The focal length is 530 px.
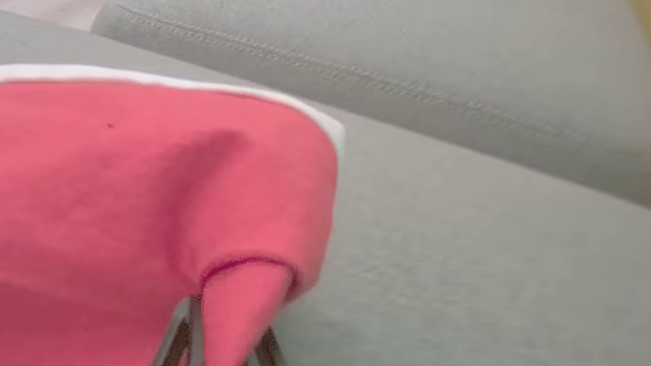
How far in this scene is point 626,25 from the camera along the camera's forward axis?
68.0cm

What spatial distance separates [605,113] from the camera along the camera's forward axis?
485 mm

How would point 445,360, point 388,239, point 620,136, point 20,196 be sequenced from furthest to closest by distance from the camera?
point 620,136 → point 388,239 → point 445,360 → point 20,196

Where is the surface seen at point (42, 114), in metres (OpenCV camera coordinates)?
(-0.070, -0.018, 0.126)

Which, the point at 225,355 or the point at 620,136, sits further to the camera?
the point at 620,136

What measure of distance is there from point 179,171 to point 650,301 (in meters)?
0.201

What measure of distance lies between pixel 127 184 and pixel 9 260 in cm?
2.9

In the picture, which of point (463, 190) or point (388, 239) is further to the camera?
point (463, 190)

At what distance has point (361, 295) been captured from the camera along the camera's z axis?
187 millimetres

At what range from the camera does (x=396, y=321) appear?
18.0cm

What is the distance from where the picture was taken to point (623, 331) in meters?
0.207

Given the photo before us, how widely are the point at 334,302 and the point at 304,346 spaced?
0.023m

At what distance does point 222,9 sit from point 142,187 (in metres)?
0.438

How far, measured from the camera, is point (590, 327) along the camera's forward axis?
202mm

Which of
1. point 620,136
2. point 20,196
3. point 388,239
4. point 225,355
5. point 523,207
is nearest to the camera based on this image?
point 225,355

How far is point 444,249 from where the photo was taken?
0.222 metres

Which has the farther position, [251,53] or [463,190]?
[251,53]

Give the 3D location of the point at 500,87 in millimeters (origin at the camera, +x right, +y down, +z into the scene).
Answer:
(136, -73, 479)

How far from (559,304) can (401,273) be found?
5.8 cm

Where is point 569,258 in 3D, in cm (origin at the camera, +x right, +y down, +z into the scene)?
(9.9, 3.2, 24.0)

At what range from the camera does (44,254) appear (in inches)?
3.88

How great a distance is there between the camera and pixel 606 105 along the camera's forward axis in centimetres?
49.1
